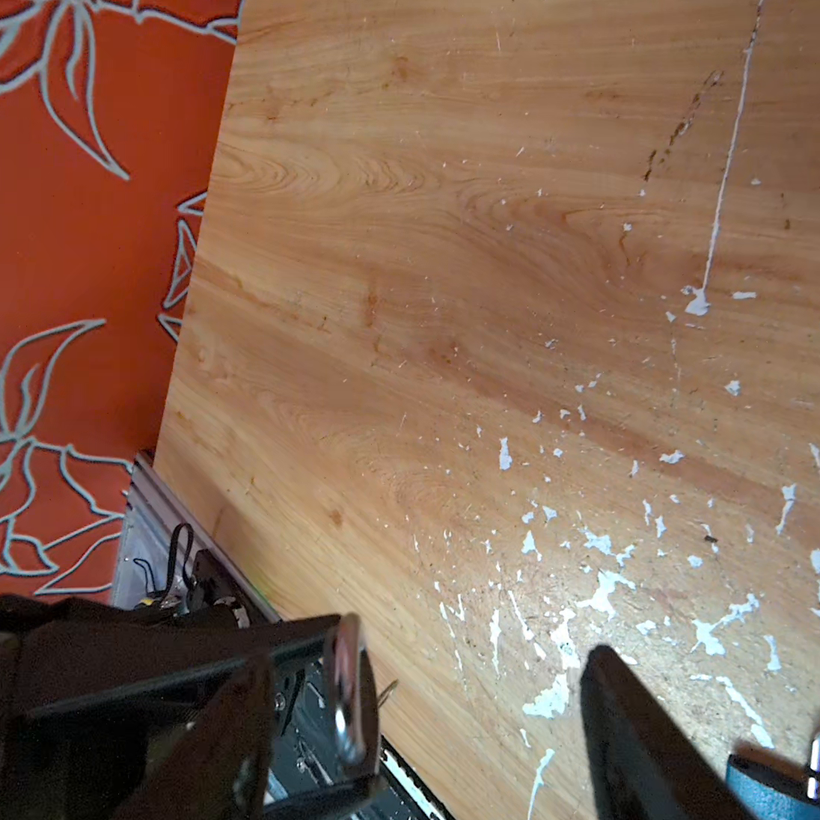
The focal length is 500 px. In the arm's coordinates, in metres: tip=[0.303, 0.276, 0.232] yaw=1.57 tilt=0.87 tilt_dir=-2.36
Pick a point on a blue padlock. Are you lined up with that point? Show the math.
Blue padlock: pixel (785, 801)
Where the gripper would land if lowered vertically: (696, 524)
Error right in the image ~ 0.032 m
Error up in the image ~ -0.106 m
Image right, in the arm's axes = (cos(yaw), sin(yaw)) = (cos(1.57), sin(1.57)) = (0.001, 1.000)
Image up, in the arm's axes = (-sin(yaw), cos(yaw)) = (-1.000, 0.001)
Move = error right * image right + error up * image up = 0.032 * (0.001, 1.000) + (-0.106) * (-1.000, 0.001) = (0.106, 0.032) m
New position = tip + move = (0.303, 0.276) + (0.106, 0.032) = (0.409, 0.308) m
Distance to move = sqrt(0.106**2 + 0.032**2) = 0.111 m
Lined up (within 0.02 m)? 0.111 >= 0.02, so no
